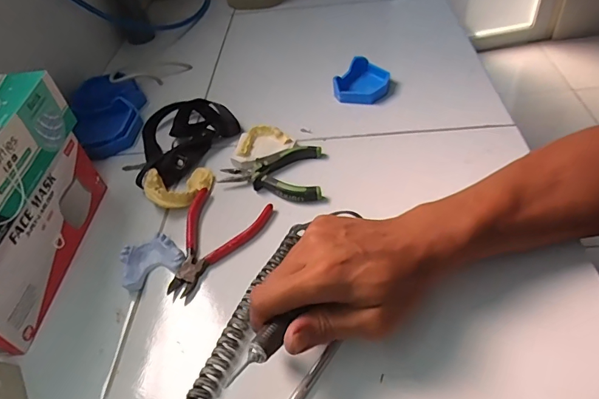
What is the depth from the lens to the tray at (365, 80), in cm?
58.4
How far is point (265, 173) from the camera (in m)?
0.46
